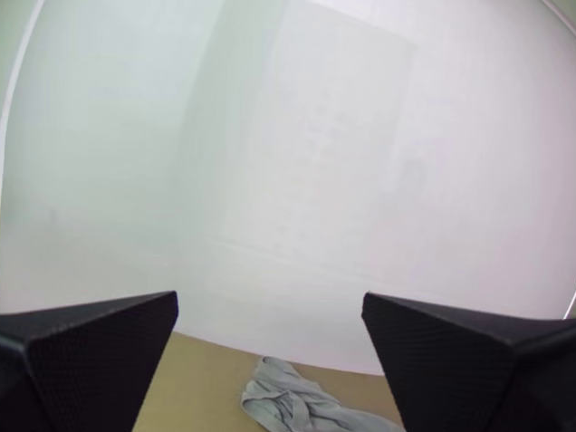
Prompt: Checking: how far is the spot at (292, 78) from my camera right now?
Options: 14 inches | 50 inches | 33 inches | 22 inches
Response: 22 inches

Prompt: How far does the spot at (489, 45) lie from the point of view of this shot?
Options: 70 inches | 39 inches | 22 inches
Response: 22 inches

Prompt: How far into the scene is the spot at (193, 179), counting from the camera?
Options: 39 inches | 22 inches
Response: 22 inches

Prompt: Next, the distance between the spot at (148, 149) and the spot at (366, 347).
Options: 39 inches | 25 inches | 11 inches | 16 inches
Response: 25 inches

